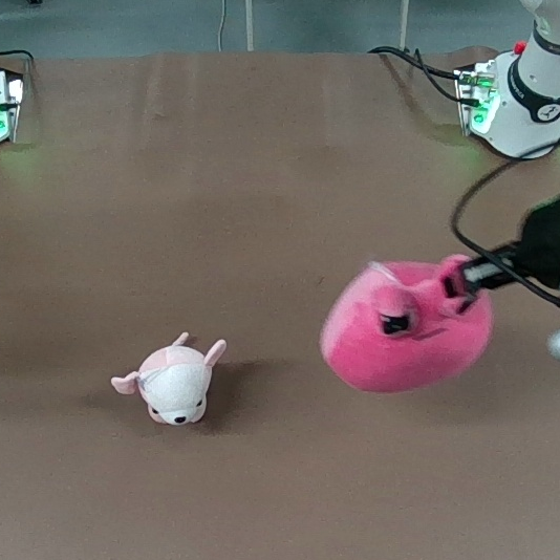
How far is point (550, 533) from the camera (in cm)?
104.0
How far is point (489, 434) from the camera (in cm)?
108.9
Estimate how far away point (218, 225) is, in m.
1.234
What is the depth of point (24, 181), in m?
1.279
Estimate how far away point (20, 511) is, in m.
1.063
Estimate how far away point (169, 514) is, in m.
1.058
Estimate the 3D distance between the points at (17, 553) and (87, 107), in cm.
84.0
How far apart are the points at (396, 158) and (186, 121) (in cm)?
40.2
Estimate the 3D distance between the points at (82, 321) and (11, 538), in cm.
36.9
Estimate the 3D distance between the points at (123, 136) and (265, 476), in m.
0.702
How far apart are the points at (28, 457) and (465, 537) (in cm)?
68.4
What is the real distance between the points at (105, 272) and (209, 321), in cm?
20.7
